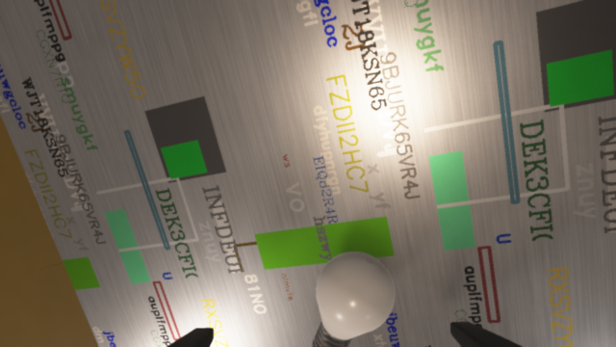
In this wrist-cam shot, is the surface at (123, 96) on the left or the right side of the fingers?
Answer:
left
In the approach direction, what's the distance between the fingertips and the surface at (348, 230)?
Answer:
9 millimeters
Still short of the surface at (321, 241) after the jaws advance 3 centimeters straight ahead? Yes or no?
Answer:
no
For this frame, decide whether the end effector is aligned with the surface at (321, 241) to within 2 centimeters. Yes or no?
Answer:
no
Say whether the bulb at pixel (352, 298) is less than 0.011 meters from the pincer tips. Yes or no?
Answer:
no
